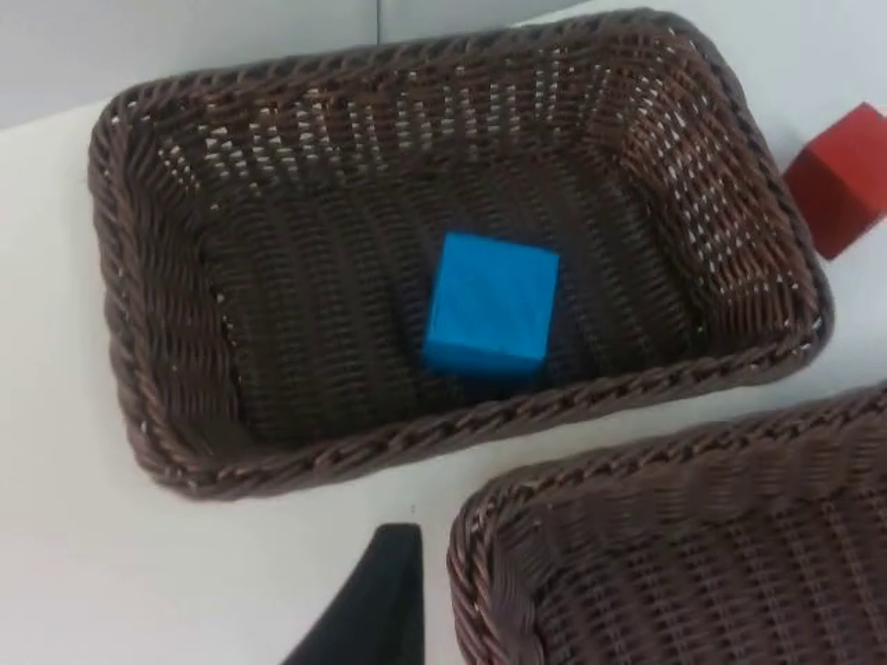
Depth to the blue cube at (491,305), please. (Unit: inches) Maybe 13.7 inches.
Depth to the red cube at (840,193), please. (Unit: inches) Maybe 16.4 inches.
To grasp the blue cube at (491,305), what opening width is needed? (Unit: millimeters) It measures about 49 millimeters.
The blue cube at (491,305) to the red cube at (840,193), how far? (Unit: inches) The distance is about 7.7 inches.
